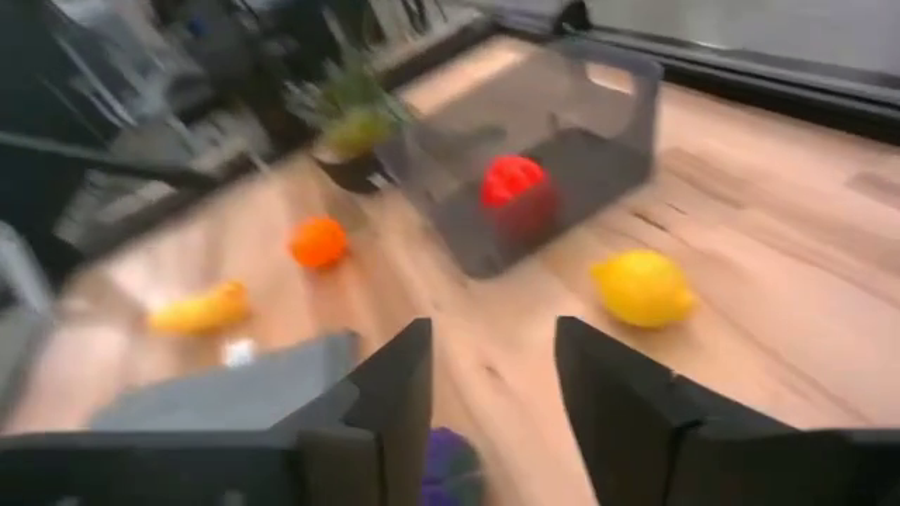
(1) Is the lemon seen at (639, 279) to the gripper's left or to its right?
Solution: It's right for the lemon seen at (639, 279).
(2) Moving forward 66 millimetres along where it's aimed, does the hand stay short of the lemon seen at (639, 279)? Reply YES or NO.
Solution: YES
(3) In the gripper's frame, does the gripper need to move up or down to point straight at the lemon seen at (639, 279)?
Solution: It's down.
